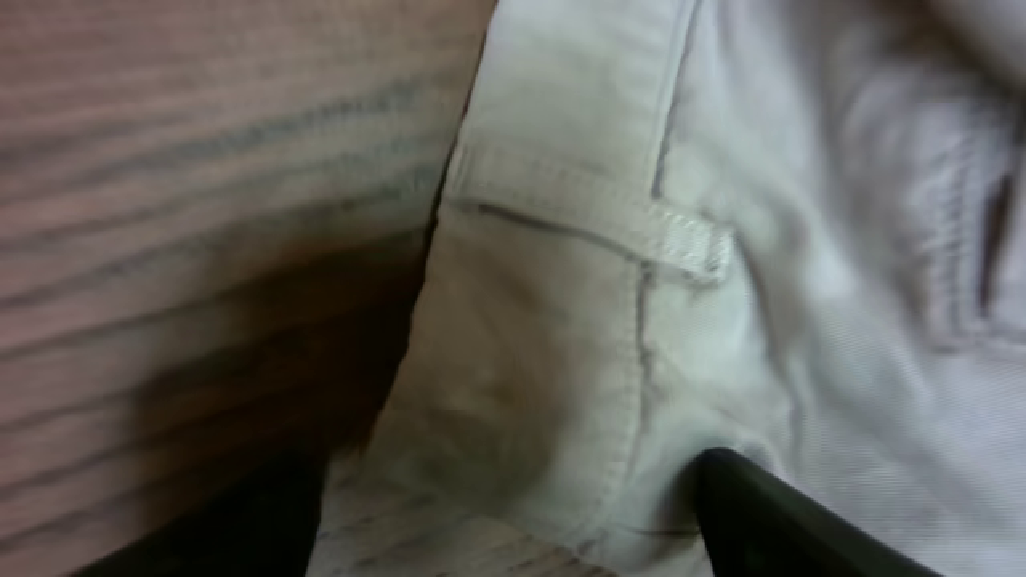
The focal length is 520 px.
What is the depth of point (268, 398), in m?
0.097
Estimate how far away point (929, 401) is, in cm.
7.4
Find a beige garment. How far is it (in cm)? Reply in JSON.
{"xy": [722, 281], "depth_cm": 9.2}
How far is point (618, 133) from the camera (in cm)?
9.4
